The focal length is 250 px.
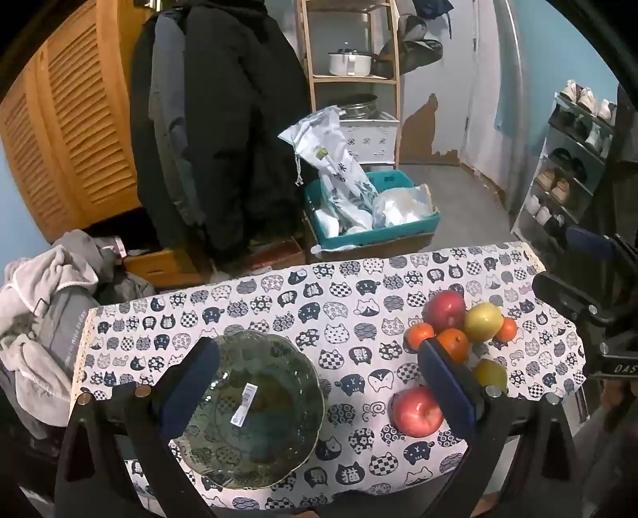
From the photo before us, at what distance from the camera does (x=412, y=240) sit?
0.648 m

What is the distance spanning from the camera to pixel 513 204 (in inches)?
45.87

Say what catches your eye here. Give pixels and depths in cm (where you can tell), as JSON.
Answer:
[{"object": "green glass plate", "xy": [275, 403]}, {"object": "cat-print cloth", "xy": [279, 303], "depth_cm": 44.1}, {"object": "small white label", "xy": [244, 405], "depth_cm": 32.6}]

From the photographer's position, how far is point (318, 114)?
0.537 metres

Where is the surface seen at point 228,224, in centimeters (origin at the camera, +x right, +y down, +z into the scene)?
(-23.0, -11.6, 60.1)

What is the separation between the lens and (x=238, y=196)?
595 mm

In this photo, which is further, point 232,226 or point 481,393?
point 232,226

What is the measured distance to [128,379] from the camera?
33.9cm

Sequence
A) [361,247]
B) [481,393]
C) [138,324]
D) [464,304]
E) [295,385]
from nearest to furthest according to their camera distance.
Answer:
[481,393], [295,385], [464,304], [138,324], [361,247]

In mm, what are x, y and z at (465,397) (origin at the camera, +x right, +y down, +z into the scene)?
(51, 44, 64)

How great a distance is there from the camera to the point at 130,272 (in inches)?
31.86

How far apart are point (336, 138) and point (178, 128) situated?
1.373ft

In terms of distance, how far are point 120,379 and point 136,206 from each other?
547mm

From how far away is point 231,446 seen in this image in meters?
0.278

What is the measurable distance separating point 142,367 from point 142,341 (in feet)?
0.195

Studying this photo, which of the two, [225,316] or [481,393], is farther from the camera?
[225,316]

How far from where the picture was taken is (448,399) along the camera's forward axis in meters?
0.074

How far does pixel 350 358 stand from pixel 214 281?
2.504ft
